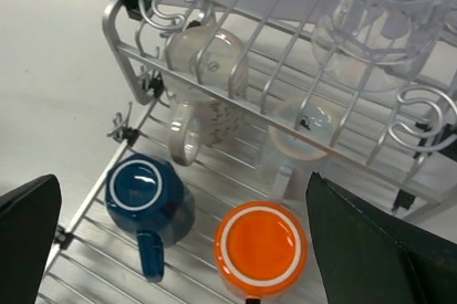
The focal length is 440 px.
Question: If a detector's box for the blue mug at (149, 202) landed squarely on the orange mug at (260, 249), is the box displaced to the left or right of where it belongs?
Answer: right

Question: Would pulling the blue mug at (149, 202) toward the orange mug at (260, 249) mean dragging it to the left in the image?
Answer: no

